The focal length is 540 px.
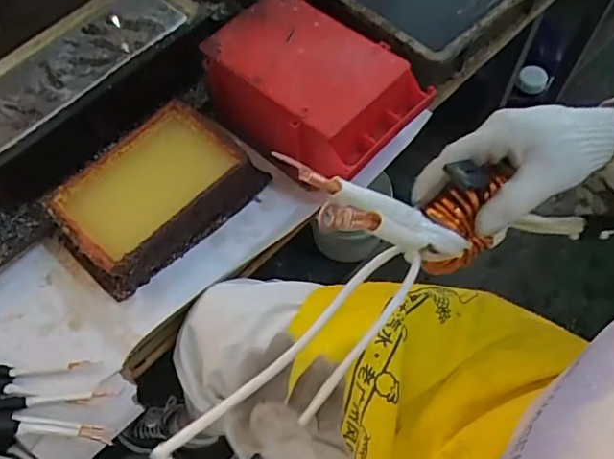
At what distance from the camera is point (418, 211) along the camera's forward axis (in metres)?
0.424

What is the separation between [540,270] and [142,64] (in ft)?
3.651

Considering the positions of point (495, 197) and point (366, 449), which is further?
point (366, 449)

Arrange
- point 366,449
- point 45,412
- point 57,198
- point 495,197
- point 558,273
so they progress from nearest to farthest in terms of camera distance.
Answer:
point 495,197 → point 366,449 → point 45,412 → point 57,198 → point 558,273

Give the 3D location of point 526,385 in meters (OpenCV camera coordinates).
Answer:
(0.190, 0.136, 0.465)

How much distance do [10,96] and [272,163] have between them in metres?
0.318

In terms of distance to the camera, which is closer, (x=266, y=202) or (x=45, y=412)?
(x=45, y=412)

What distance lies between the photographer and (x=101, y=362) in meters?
0.556

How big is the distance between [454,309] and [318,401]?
218 millimetres

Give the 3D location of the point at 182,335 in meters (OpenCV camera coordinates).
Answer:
(-0.128, 0.110, 0.549)

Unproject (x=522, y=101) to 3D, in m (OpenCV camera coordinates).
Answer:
(0.519, -0.308, 1.340)

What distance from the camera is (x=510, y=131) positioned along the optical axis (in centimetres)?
42.0

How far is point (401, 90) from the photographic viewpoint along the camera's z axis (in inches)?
23.95

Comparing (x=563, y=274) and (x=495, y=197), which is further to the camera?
(x=563, y=274)

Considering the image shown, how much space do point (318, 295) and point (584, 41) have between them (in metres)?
1.383

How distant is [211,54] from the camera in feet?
2.015

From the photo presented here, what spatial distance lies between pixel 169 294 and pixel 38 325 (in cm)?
14.7

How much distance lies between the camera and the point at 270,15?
642mm

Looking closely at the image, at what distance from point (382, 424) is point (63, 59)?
0.554m

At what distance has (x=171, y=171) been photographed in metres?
0.632

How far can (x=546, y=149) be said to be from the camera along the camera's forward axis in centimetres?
40.3

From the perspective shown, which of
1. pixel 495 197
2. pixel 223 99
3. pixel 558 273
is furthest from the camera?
pixel 558 273

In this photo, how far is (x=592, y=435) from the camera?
24.9 centimetres
